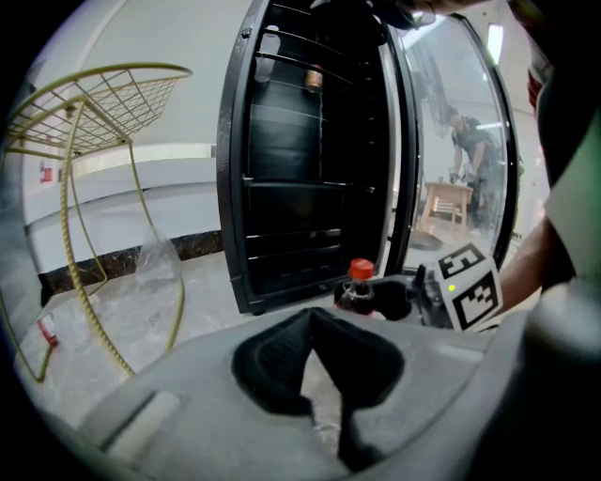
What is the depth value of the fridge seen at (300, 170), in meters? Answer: Around 0.521 m
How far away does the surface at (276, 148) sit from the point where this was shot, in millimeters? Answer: Around 461 mm
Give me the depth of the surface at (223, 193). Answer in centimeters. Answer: Around 17.6 cm
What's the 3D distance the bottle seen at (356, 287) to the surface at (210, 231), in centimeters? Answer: Around 60.1 cm
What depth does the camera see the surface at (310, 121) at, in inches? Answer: Around 18.6 in
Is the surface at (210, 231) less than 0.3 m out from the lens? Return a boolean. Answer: False
